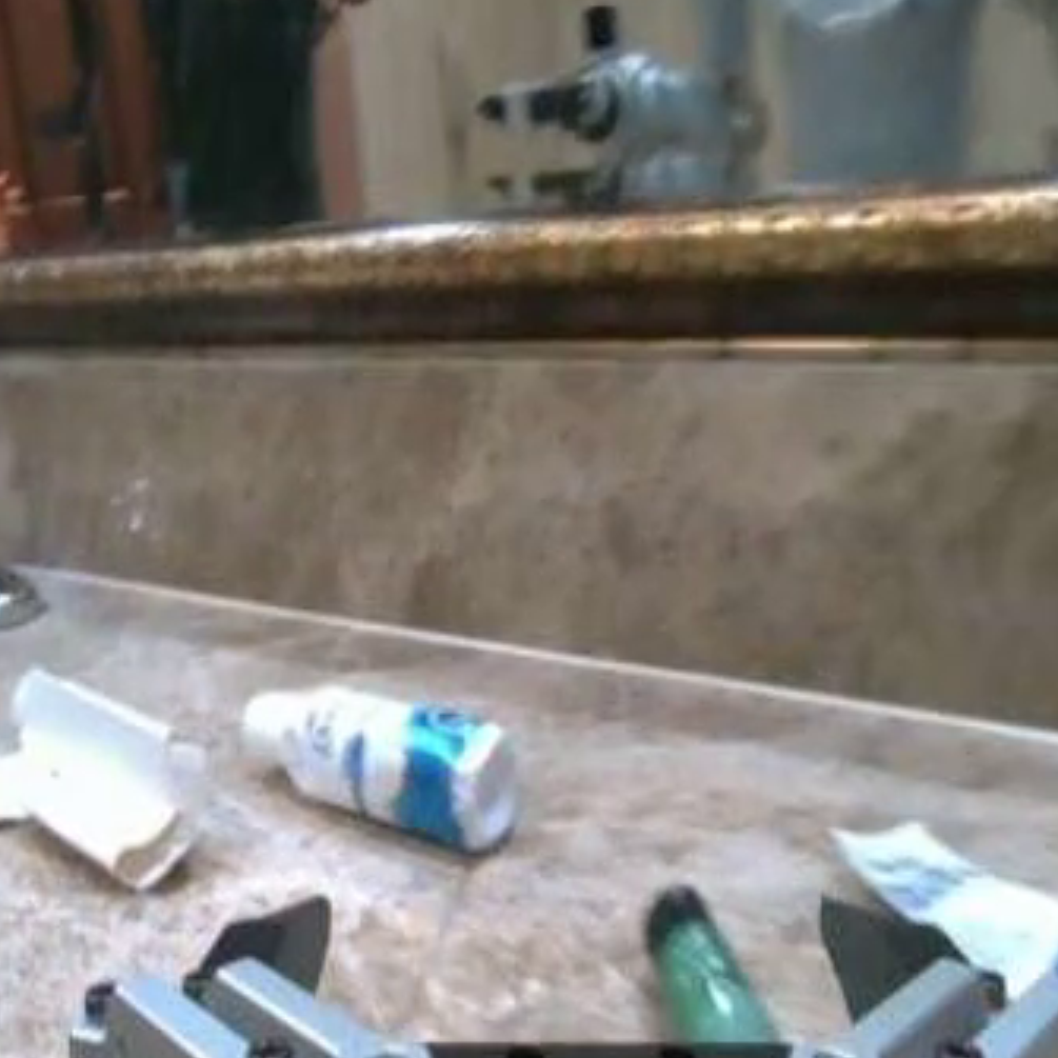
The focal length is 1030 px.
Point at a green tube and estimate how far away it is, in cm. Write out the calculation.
Position in the image: (709, 993)
Edge pixels: (664, 998), (735, 957)
Size in pixels = √((735 − 664)² + (998 − 957)²) = 82 px
Physical size ≈ 2.5 cm
Depth = focal length × physical size ÷ size in pixels = 1030 × 2.5 ÷ 82 = 31.4 cm
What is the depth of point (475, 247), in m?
0.546
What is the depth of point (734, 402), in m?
0.495
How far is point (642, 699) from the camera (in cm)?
52.5
